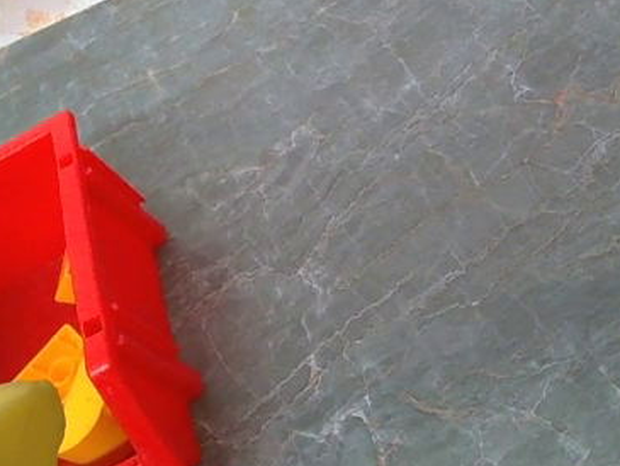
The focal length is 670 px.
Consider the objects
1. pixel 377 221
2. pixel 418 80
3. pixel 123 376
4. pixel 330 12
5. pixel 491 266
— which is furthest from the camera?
pixel 330 12

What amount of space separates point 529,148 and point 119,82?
281 millimetres

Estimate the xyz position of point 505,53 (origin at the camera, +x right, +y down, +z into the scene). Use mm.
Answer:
(105, -96, 341)

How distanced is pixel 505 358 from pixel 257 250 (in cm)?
13.6

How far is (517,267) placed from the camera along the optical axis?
28.3 cm

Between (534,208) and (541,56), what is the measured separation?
9.2 centimetres

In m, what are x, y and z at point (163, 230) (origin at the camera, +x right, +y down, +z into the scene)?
(-0.075, -0.002, 0.361)

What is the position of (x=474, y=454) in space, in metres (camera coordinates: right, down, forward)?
(0.063, 0.084, 0.256)

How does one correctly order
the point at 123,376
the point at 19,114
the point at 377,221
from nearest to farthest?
1. the point at 123,376
2. the point at 377,221
3. the point at 19,114

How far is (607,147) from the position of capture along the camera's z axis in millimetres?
293

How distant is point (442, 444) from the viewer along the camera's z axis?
0.263 metres

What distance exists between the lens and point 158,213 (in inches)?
15.03

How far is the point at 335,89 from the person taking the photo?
376 mm

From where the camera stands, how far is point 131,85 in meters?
0.448

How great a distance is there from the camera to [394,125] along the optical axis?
347mm

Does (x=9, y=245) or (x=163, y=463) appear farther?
(x=9, y=245)

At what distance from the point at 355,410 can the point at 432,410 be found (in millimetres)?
33

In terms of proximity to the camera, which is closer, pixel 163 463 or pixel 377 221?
pixel 163 463

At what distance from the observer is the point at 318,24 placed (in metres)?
0.409

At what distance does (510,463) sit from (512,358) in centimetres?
4.0

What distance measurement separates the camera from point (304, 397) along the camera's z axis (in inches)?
11.64

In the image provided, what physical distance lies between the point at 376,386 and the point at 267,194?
123mm

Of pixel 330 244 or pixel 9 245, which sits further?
pixel 9 245
